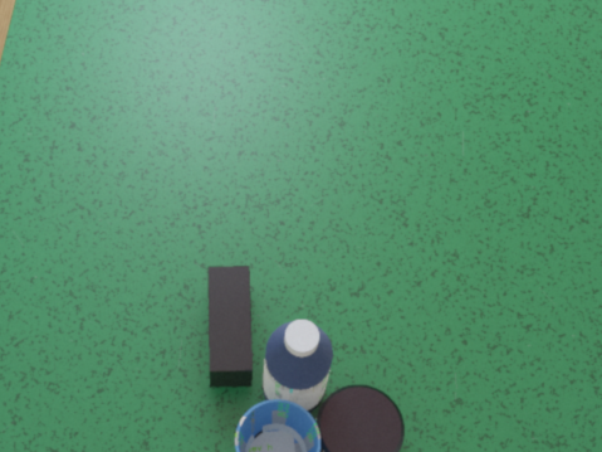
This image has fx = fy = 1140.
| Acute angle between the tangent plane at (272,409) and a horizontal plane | 82° |
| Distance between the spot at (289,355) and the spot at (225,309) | 12.1 cm |
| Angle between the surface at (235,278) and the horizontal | 0° |
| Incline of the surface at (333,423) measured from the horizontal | 0° |
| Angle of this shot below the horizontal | 64° |
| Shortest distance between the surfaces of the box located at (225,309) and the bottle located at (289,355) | 1.1 cm |
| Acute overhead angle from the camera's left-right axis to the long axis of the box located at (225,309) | 87° |
